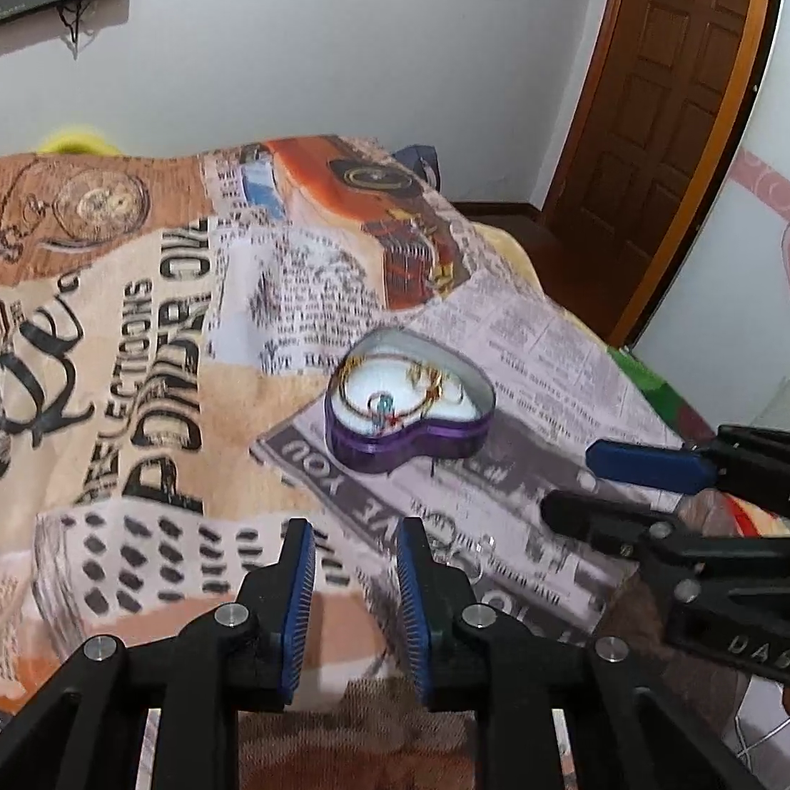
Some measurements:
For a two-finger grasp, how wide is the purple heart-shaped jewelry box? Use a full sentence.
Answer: The width across the purple heart-shaped jewelry box works out to 9.8 centimetres.
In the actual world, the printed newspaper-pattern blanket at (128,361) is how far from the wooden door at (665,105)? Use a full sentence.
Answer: In the real scene, the printed newspaper-pattern blanket and the wooden door are separated by 208.2 centimetres, point to point.
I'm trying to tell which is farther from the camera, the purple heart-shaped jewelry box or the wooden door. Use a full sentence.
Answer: Of the purple heart-shaped jewelry box and the wooden door, the one with the larger depth is the wooden door.
